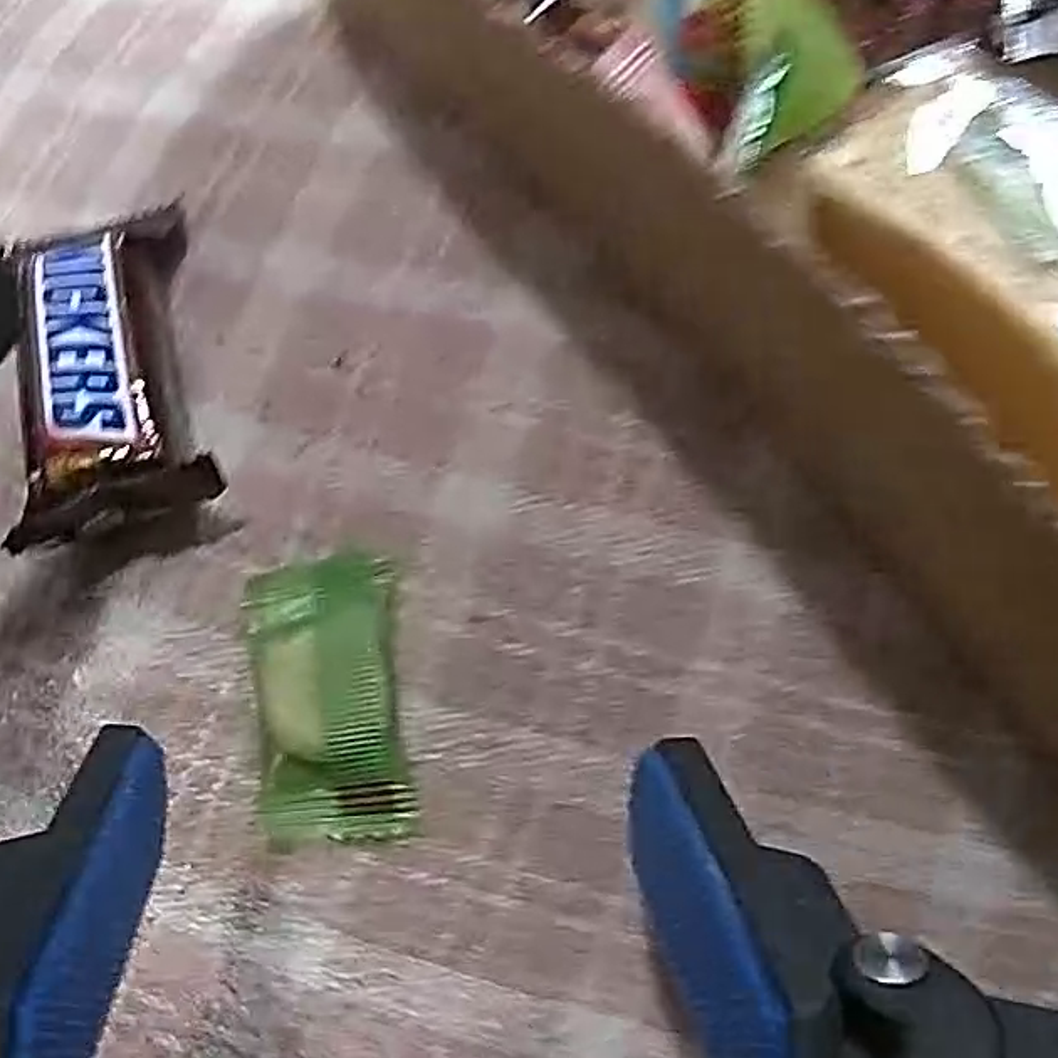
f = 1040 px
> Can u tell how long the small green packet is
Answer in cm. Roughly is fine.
about 5 cm
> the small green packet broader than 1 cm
yes
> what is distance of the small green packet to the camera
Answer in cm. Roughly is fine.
about 16 cm
